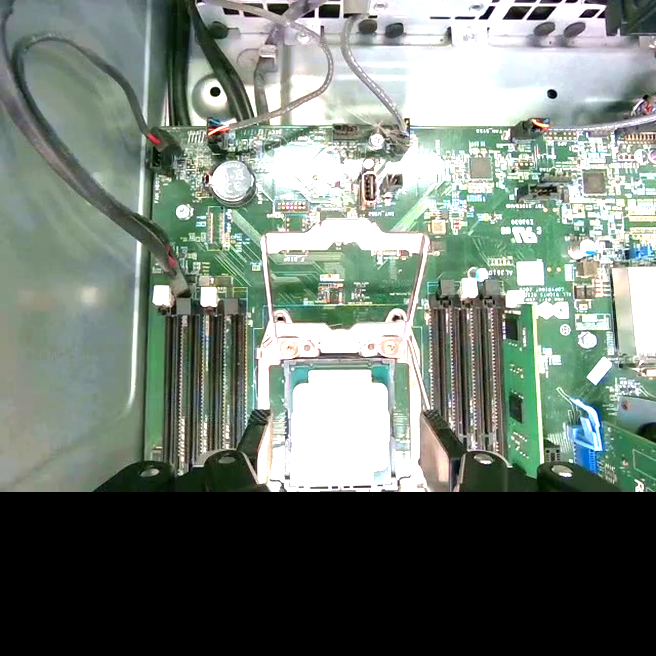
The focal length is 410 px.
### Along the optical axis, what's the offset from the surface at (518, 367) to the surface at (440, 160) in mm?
29 millimetres

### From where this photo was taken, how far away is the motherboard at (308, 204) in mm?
199 millimetres

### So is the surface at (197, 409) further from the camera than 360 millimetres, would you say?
No

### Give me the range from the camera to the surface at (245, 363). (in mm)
188 millimetres

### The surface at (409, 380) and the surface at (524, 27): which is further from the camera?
The surface at (524, 27)

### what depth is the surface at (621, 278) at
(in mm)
193 millimetres

